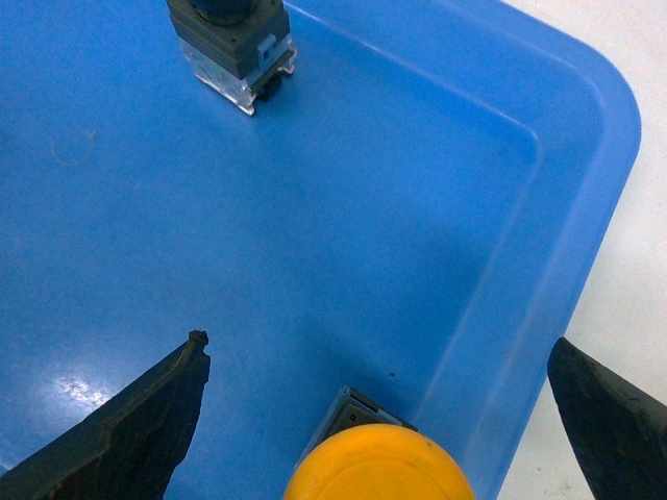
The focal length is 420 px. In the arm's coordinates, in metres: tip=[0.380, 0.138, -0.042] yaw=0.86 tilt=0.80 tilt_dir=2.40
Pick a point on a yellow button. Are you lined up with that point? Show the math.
Yellow button: pixel (376, 463)
Spot straight below the gripper: (360, 366)
Gap right in the image ≈ -0.003 m
Gap up in the image ≈ -0.020 m
Image right, in the arm's axes = (cos(yaw), sin(yaw)) = (cos(0.86), sin(0.86)) = (0.652, 0.758)
Image up, in the arm's axes = (-sin(yaw), cos(yaw)) = (-0.758, 0.652)
Move = gap right × image right + gap up × image up = -0.003 × (0.652, 0.758) + (-0.020) × (-0.758, 0.652) = (0.013, -0.015) m
New position = tip + move = (0.380, 0.138) + (0.013, -0.015) = (0.393, 0.123) m
Length of the move = √(0.013² + (-0.015)²) = 0.01985 m
Lined up (within 0.02 m)? 0.01985 < 0.02, so yes
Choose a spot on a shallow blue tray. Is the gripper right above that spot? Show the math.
Shallow blue tray: pixel (543, 259)
Spot straight below the gripper: (360, 366)
Gap right in the image ≈ 0.062 m
Gap up in the image ≈ 0.036 m
Image right, in the arm's axes = (cos(yaw), sin(yaw)) = (cos(0.86), sin(0.86)) = (0.652, 0.758)
Image up, in the arm's axes = (-sin(yaw), cos(yaw)) = (-0.758, 0.652)
Move = gap right × image right + gap up × image up = 0.062 × (0.652, 0.758) + 0.036 × (-0.758, 0.652) = (0.013, 0.070) m
New position = tip + move = (0.380, 0.138) + (0.013, 0.070) = (0.393, 0.208) m
Length of the move = √(0.013² + 0.070²) = 0.071 m
Lined up (within 0.02 m)? 0.071 ≥ 0.02, so no
